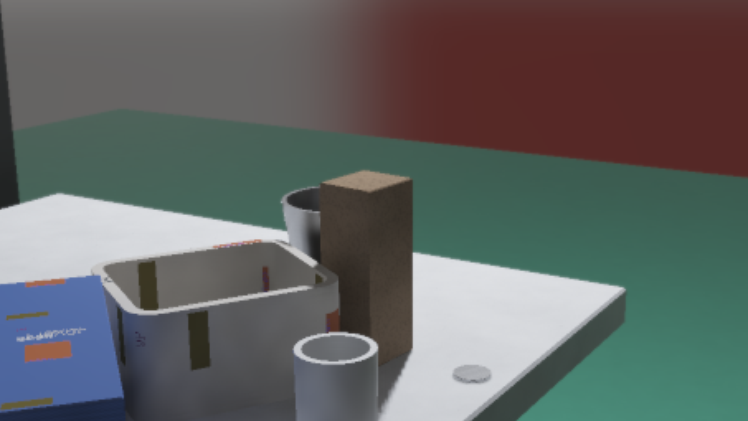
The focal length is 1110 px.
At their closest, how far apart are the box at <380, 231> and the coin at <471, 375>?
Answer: 4.2 cm
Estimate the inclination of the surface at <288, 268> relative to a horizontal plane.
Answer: 90°
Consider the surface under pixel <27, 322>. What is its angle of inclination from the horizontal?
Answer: 0°
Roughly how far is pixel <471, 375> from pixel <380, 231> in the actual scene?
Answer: 10.3 cm
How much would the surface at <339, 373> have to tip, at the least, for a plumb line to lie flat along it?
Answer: 0°
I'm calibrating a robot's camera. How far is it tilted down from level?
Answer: 15°
